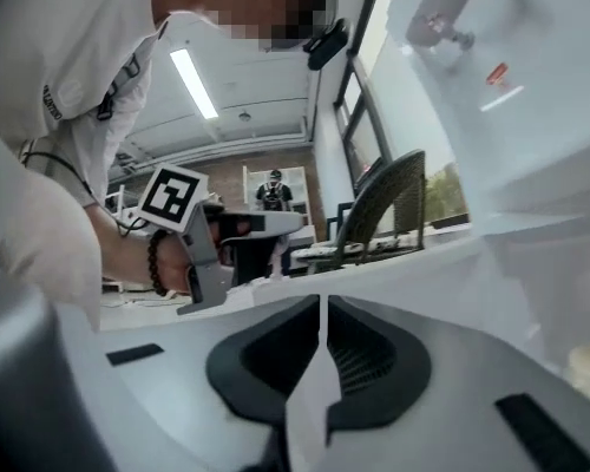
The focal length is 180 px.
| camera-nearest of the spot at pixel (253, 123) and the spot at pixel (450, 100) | The spot at pixel (450, 100). |
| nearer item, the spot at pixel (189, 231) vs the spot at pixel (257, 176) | The spot at pixel (189, 231). |
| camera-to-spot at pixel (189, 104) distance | 2.25 m. |
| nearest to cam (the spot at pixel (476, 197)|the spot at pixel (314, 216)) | The spot at pixel (476, 197). |
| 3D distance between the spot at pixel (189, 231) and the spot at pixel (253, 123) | 3.63 m. |
